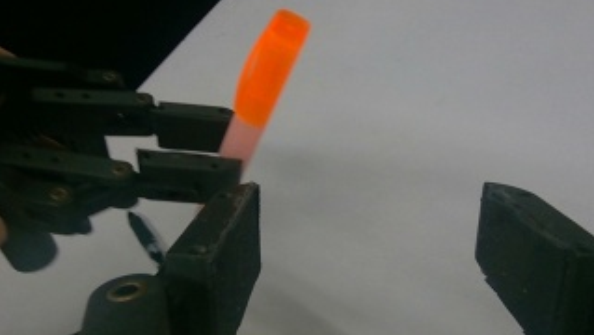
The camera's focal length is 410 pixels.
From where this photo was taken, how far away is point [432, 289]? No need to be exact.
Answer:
20 centimetres
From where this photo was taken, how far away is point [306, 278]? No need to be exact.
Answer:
24 centimetres
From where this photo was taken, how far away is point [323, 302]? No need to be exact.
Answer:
23 centimetres
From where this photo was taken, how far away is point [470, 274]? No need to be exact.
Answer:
20 centimetres
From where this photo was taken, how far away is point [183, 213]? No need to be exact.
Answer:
34 centimetres
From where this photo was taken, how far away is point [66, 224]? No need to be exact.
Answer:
16 centimetres
